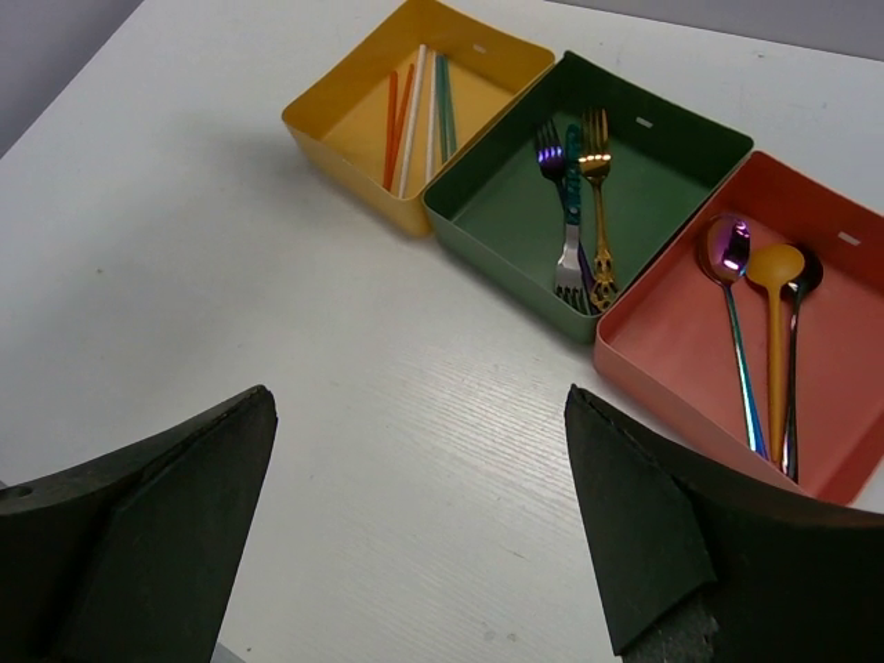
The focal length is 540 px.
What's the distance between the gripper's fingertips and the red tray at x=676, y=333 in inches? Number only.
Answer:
13.2
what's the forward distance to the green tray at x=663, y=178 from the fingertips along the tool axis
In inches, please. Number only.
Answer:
13.3
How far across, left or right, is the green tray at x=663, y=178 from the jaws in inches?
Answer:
8.0 to the right
